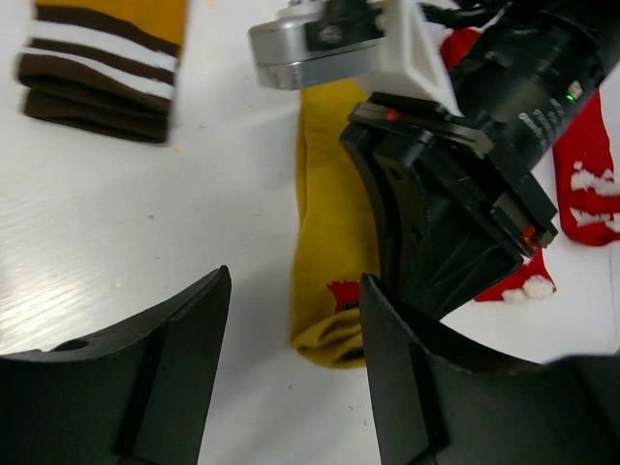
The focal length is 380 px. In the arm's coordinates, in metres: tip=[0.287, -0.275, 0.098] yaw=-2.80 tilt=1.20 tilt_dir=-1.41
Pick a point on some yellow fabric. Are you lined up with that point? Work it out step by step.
Yellow fabric: pixel (336, 247)
Where the gripper would land if it went straight down: (241, 300)
Offset right in the picture ≈ 0.052 m
Offset up in the picture ≈ 0.033 m
Picture right, in the arm's axes = (cos(yaw), sin(yaw)) = (cos(-2.80), sin(-2.80)) = (-0.942, -0.335)
Picture up, in the arm's axes = (-sin(yaw), cos(yaw)) = (0.335, -0.942)
Move = offset right × picture right + offset up × picture up = 0.052 × (-0.942, -0.335) + 0.033 × (0.335, -0.942) = (-0.038, -0.049) m
Target = tip + move = (0.287, -0.275) + (-0.038, -0.049) = (0.249, -0.324) m
Distance to move = √((-0.038)² + (-0.049)²) = 0.062 m
Lined up (within 0.02 m)? 0.062 ≥ 0.02, so no
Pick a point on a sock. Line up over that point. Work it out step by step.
Sock: pixel (98, 65)
Where the gripper would land if it went straight down: (241, 300)
Offset right in the picture ≈ -0.092 m
Offset up in the picture ≈ 0.121 m
Picture right, in the arm's axes = (cos(yaw), sin(yaw)) = (cos(-2.80), sin(-2.80)) = (-0.942, -0.335)
Picture up, in the arm's axes = (-sin(yaw), cos(yaw)) = (0.335, -0.942)
Move = offset right × picture right + offset up × picture up = -0.092 × (-0.942, -0.335) + 0.121 × (0.335, -0.942) = (0.127, -0.083) m
Target = tip + move = (0.287, -0.275) + (0.127, -0.083) = (0.414, -0.358) m
Distance to move = √(0.127² + (-0.083)²) = 0.152 m
Lined up before the move (within 0.02 m)? 0.152 ≥ 0.02, so no
